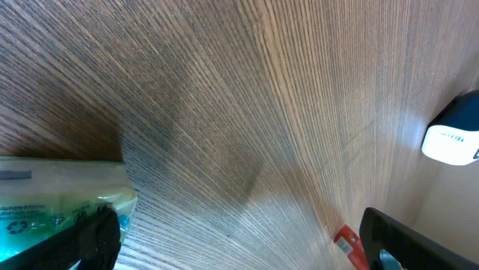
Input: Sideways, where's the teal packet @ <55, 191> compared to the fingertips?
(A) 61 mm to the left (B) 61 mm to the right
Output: (A) 61 mm to the left
